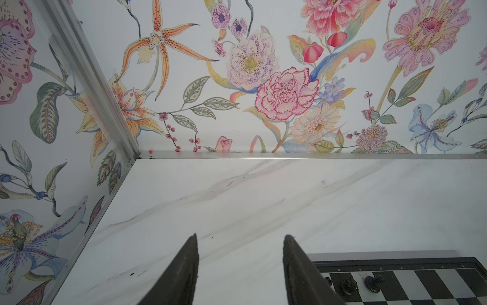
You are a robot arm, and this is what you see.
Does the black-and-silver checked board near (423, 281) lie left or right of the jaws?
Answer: right
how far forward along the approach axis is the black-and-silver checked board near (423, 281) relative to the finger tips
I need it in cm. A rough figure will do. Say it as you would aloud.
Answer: nine centimetres
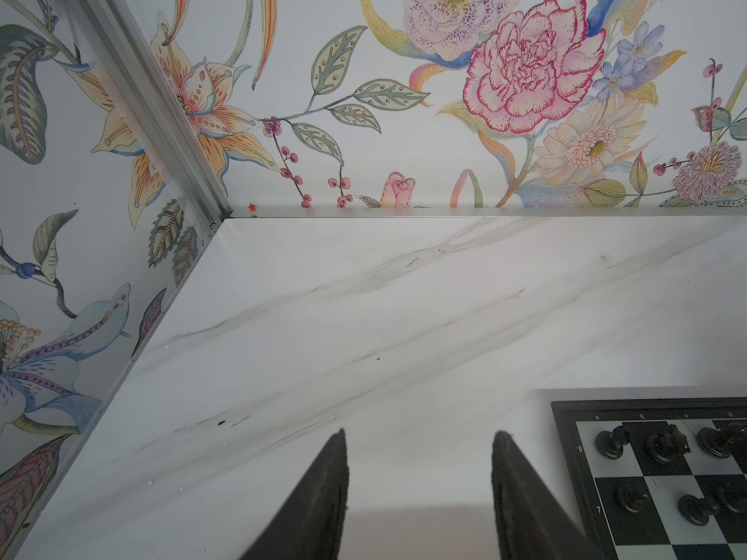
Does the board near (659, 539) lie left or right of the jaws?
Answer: right
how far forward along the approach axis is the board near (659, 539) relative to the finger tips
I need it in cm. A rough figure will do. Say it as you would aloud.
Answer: four centimetres
